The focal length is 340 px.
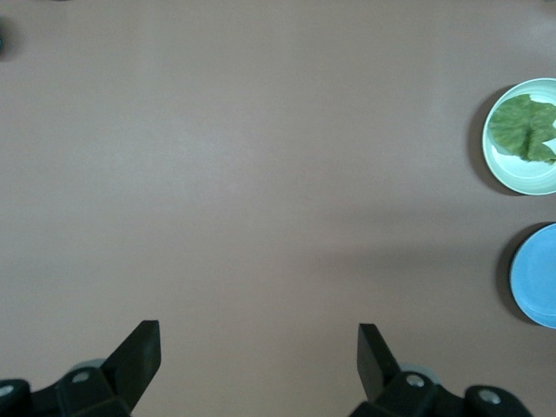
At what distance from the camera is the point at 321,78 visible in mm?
592

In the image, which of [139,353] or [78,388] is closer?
[78,388]

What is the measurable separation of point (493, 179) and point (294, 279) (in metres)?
0.40

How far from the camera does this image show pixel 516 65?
587mm

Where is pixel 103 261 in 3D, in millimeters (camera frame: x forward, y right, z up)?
(622, -329, -91)

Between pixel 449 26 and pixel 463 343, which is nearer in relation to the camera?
pixel 449 26

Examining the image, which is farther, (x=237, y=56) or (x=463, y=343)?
(x=463, y=343)

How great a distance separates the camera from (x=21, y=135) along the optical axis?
0.60 meters

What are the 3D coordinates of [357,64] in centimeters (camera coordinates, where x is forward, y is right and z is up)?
(58.9, 13.5, 25.9)

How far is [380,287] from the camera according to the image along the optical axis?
0.62 meters

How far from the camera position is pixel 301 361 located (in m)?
0.64

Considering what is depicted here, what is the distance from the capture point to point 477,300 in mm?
624

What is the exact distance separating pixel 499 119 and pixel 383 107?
0.20 metres

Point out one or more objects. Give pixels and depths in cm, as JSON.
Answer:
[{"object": "lettuce", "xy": [522, 128], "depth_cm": 57.6}]

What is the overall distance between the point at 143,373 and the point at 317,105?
0.54m

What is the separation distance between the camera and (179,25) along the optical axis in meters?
0.59

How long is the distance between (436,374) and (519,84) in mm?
540

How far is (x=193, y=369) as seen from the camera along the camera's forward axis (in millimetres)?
639
